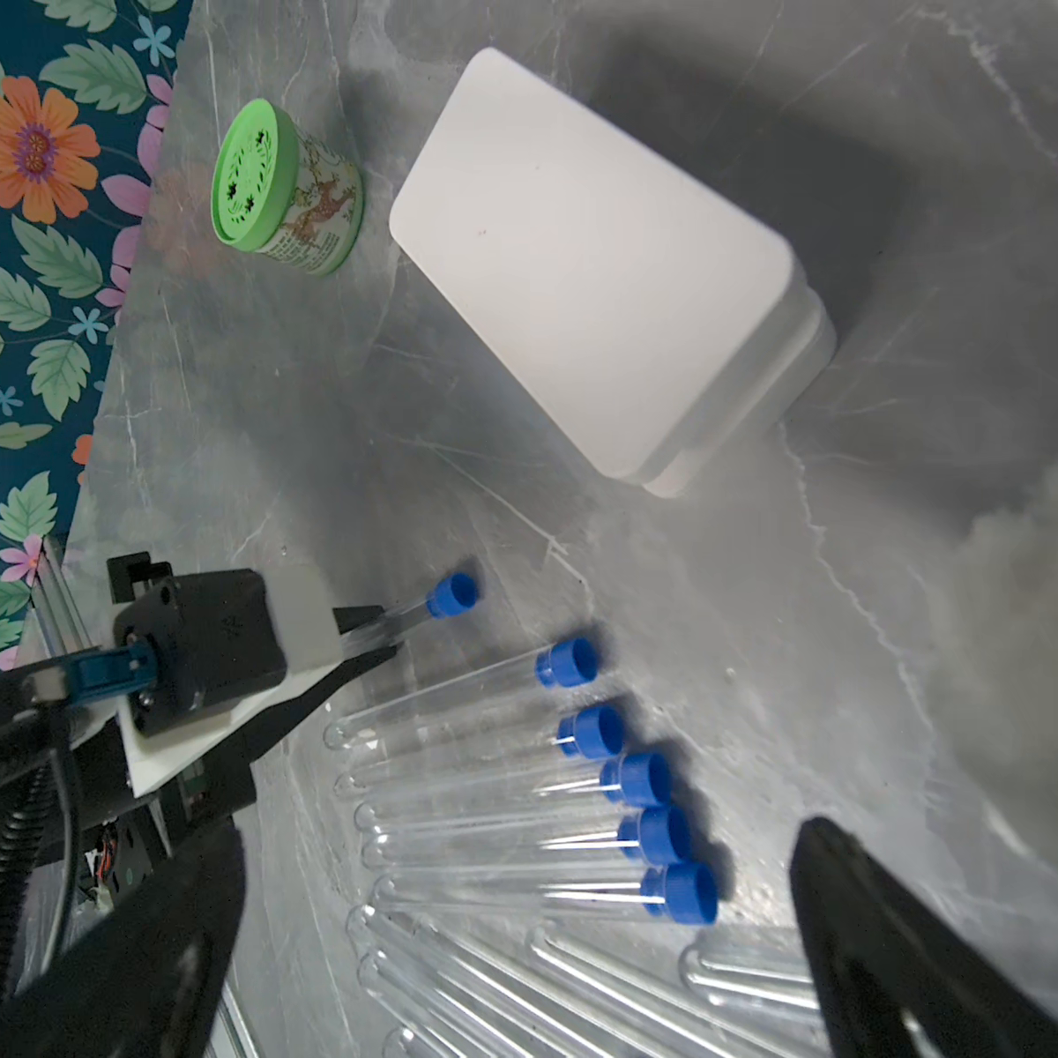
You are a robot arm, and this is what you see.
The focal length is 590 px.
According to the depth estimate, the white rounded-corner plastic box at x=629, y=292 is 0.155 m from the camera.
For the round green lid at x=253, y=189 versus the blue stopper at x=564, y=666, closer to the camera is the blue stopper.
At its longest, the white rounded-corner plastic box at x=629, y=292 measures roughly 0.146 m.
